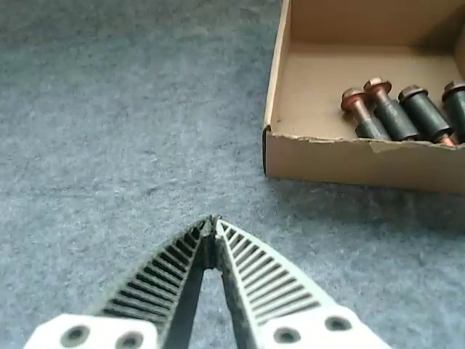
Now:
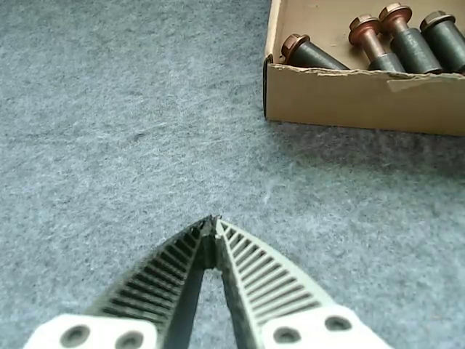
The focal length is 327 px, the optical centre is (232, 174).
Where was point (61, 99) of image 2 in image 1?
[83, 157]
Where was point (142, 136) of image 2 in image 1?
[154, 190]
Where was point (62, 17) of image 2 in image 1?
[87, 85]
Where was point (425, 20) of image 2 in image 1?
[402, 93]
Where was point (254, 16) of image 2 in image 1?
[255, 86]
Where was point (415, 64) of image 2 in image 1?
[396, 129]
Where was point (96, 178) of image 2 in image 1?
[111, 229]
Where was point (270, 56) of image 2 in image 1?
[268, 126]
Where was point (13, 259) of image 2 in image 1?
[32, 304]
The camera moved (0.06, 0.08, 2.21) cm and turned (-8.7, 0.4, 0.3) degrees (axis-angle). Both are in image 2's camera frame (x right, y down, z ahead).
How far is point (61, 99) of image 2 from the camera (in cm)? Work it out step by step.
Same point in image 1: (83, 157)
Lens distortion: small
With the camera's turn undone = (83, 157) rotated by (8.7, -0.4, -0.3) degrees = (77, 107)
Parallax in x = 77 − 61 = 16 px
Pixels from centre = 77 − 232 = -155 px
Depth = (focal length × move right − pixels from centre × move ahead) ÷ parallax = (327 × 0.06 − (-155) × 2.21) ÷ 16 = (19.62 − (-342.55)) ÷ 16 = 362.17 ÷ 16 = 22.6 cm
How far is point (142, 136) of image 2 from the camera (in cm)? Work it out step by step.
Same point in image 1: (154, 190)
Lens distortion: small
With the camera's turn undone = (154, 190) rotated by (8.7, -0.4, -0.3) degrees = (151, 141)
Parallax in x = 151 − 142 = 9 px, too small to triangulate
Depth ≈ 20.6 cm
